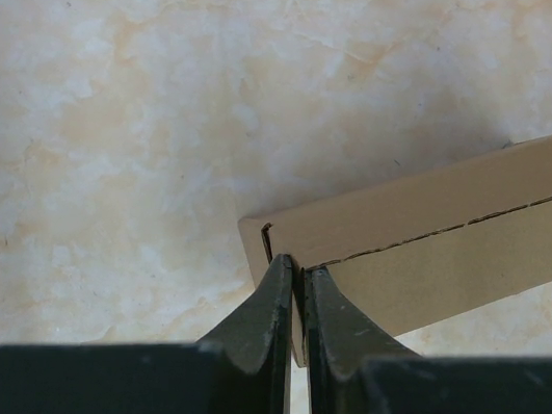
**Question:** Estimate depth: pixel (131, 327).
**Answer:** 352 millimeters

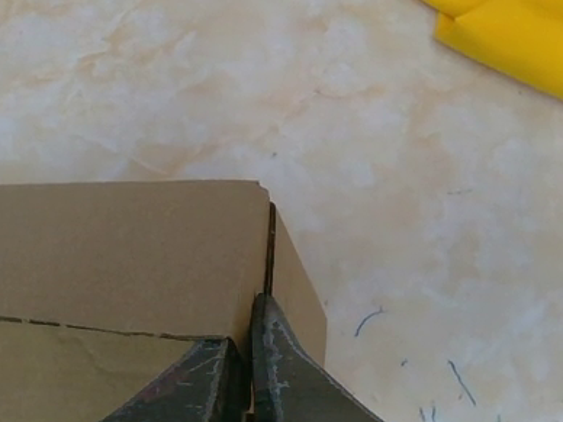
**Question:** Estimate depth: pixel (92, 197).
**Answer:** 168 millimeters

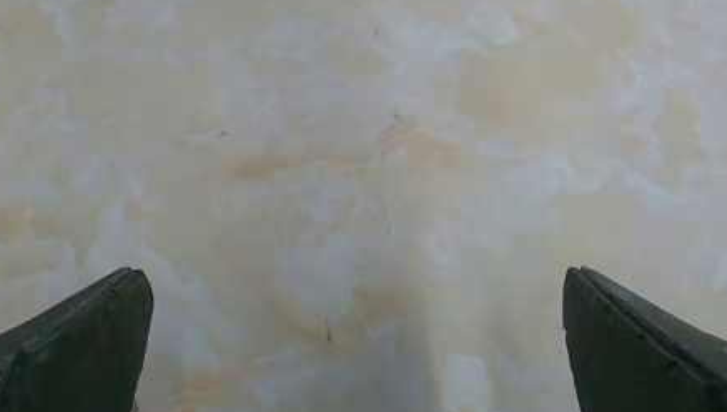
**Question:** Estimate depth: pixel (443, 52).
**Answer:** 254 millimeters

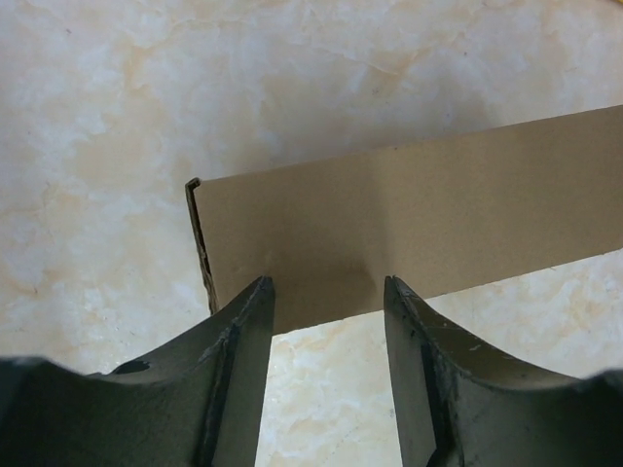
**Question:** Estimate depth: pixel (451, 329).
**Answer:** 94 millimeters

